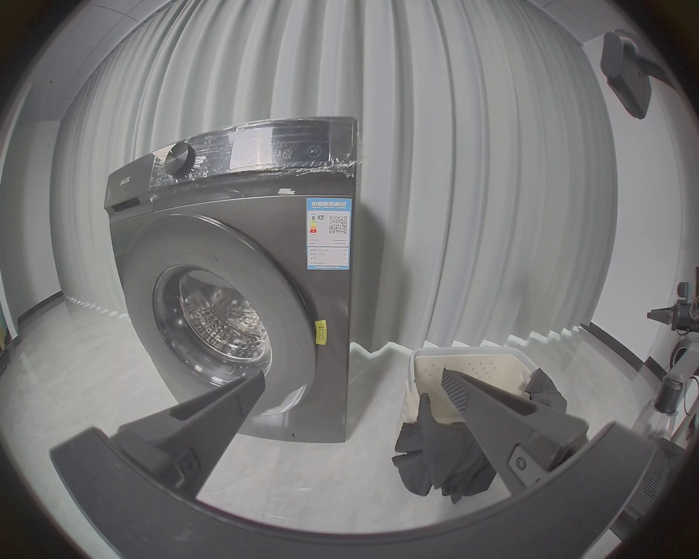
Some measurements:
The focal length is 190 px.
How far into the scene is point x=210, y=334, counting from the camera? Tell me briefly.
In camera coordinates, point x=210, y=334 has a depth of 43.5 cm.
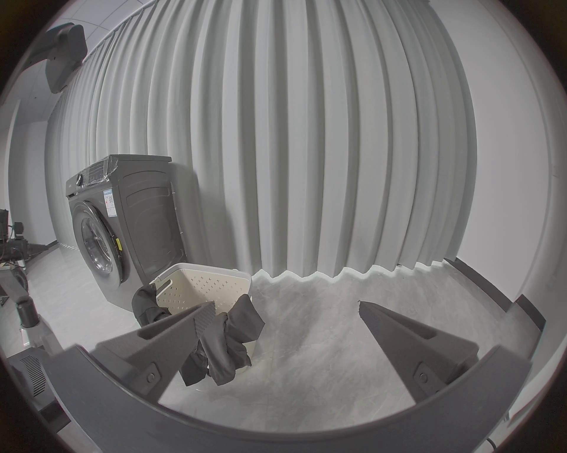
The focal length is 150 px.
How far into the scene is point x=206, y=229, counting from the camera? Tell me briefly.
In camera coordinates, point x=206, y=229 has a depth of 92.0 cm.
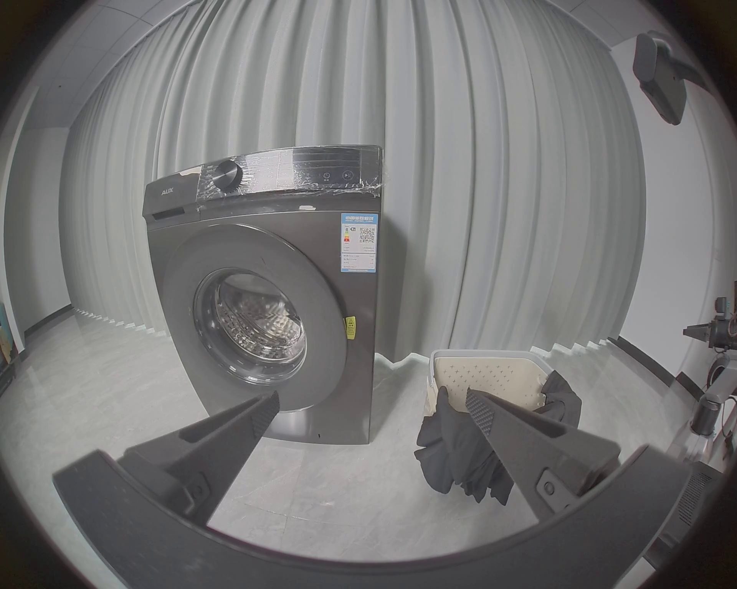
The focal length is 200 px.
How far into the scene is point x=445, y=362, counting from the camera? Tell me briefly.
In camera coordinates, point x=445, y=362 has a depth of 57.3 cm.
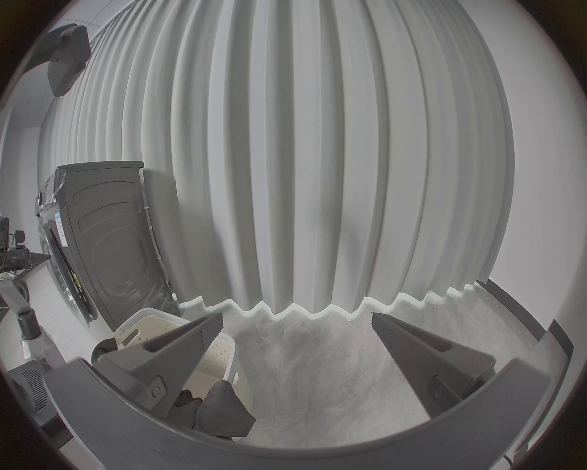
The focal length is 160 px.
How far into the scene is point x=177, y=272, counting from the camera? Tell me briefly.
In camera coordinates, point x=177, y=272 has a depth of 76.2 cm.
